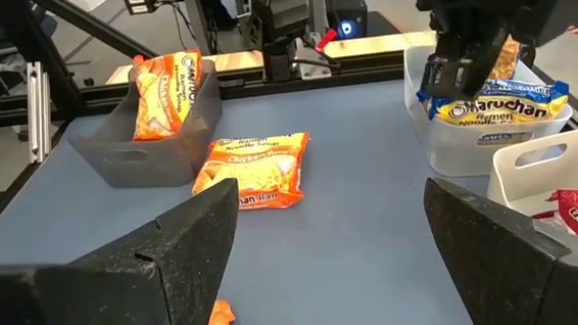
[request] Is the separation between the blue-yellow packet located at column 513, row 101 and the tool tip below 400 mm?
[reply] Yep
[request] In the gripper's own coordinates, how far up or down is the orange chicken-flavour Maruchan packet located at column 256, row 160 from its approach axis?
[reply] 102 mm down
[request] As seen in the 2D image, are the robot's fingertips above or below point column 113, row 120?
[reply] Below
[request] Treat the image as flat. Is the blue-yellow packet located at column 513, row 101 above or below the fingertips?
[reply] Above
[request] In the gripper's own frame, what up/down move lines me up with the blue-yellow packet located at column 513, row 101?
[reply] 23 mm down
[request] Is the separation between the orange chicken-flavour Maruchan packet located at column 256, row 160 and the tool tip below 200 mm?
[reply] Nope
